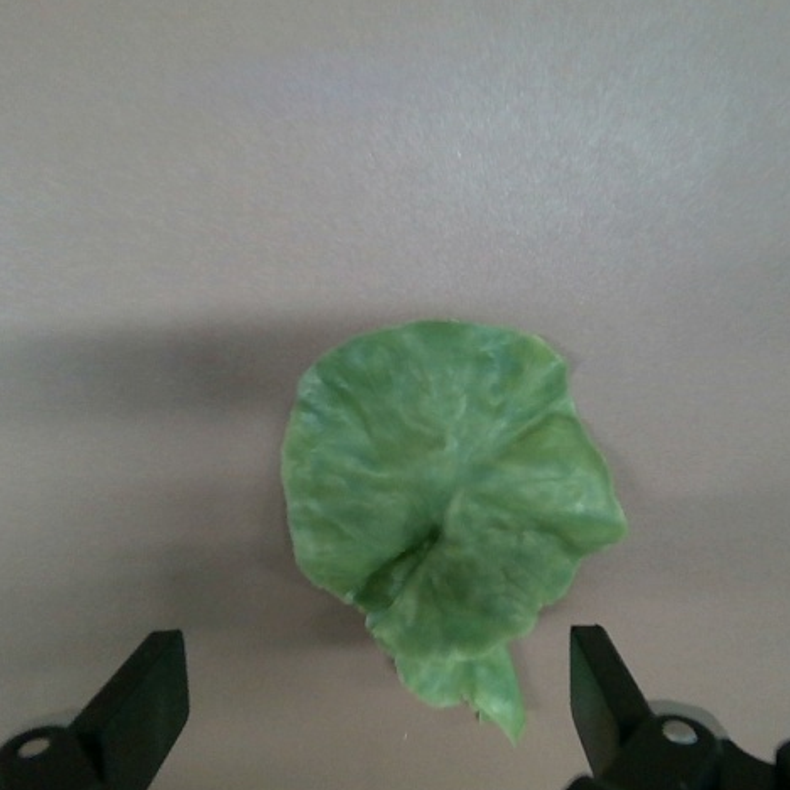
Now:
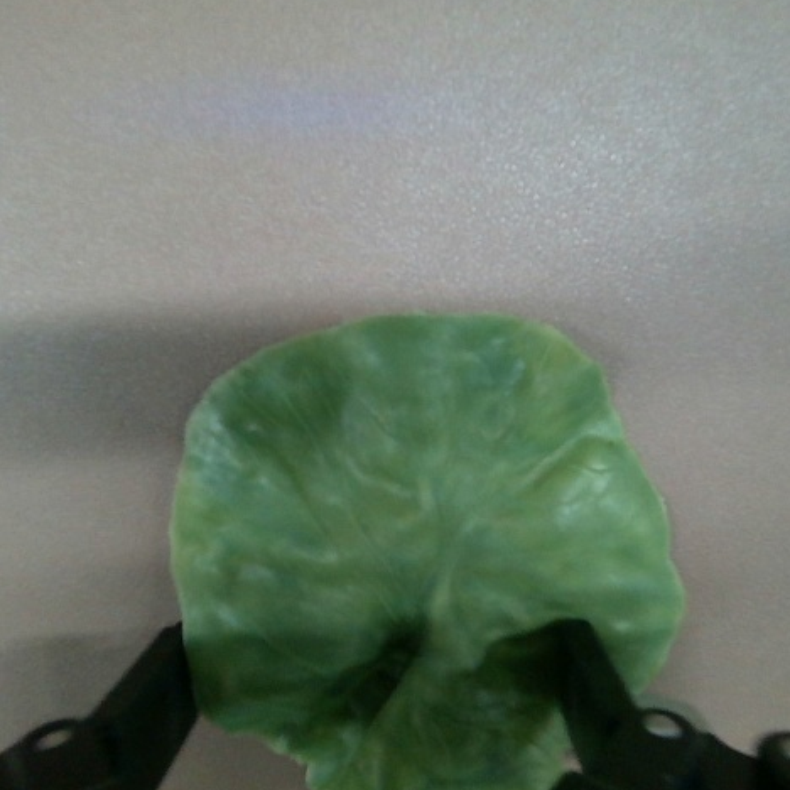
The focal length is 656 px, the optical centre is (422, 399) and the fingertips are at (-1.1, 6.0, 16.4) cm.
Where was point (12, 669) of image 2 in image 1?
[158, 545]
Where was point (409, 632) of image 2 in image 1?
[432, 526]
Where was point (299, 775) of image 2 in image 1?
[361, 621]
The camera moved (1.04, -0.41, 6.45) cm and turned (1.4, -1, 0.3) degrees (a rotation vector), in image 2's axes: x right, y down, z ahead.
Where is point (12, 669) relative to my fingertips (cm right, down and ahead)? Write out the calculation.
Match in image 1: (158, 545)
Lens distortion: small
Corrected for the turn = (158, 545) rotated by (-1.4, 1, -0.3) degrees = (171, 562)
Disparity in x = 171 − 12 = 159 px
Pixels from centre = 171 − 422 = -251 px
Depth = (focal length × move right − pixels from centre × move ahead) ÷ disparity = (656 × 1.04 − (-251) × 6.45) ÷ 159 = (682.24 − (-1618.95)) ÷ 159 = 2301.19 ÷ 159 = 14.5 cm
Right of the camera ≈ -9.2 cm
Down from the camera ≈ 6.1 cm
From the fingertips = (right, down, depth) − fingertips = (-9.2, 6.1, 14.5) − (-1.1, 6.0, 16.4) = (-8.1, 0.1, -1.9) cm
Would closing now pinch that exact spot? no
